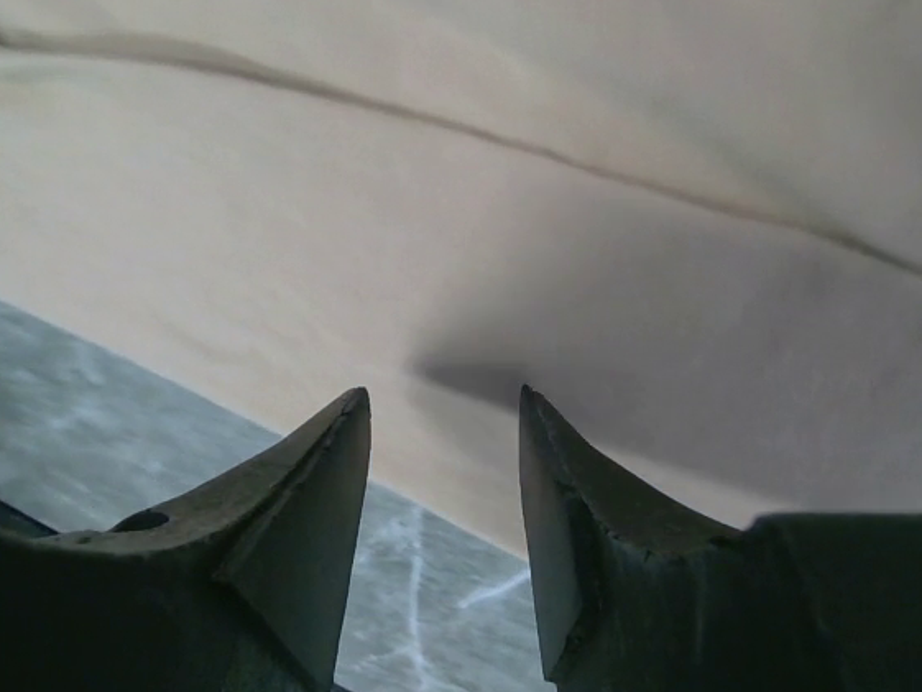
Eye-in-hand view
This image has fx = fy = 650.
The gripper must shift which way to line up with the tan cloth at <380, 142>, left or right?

left

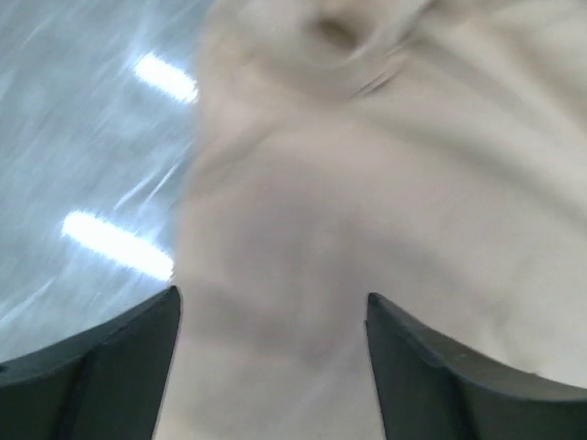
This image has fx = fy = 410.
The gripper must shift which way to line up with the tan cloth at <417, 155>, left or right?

right

